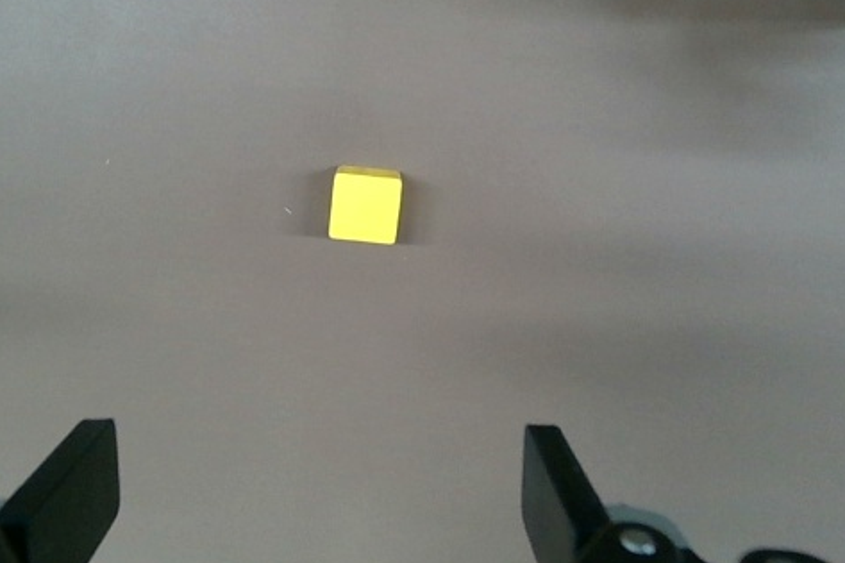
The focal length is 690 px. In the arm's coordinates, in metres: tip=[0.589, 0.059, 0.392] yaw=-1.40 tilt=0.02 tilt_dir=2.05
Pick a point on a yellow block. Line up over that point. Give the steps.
Yellow block: pixel (368, 206)
Where the gripper would land: (364, 212)
Gap right in the image ~ 0.004 m
Gap up in the image ~ 0.004 m
Image right, in the arm's axes = (cos(yaw), sin(yaw)) = (cos(-1.40), sin(-1.40)) = (0.170, -0.985)
Image up, in the arm's axes = (-sin(yaw), cos(yaw)) = (0.985, 0.170)
Move = gap right * image right + gap up * image up = 0.004 * (0.170, -0.985) + 0.004 * (0.985, 0.170) = (0.005, -0.003) m
Goal = tip + move = (0.589, 0.059) + (0.005, -0.003) = (0.594, 0.056) m
Length of the move = sqrt(0.005**2 + (-0.003)**2) = 0.006 m
Lined up already (within 0.02 m)? 0.006 < 0.02, so yes
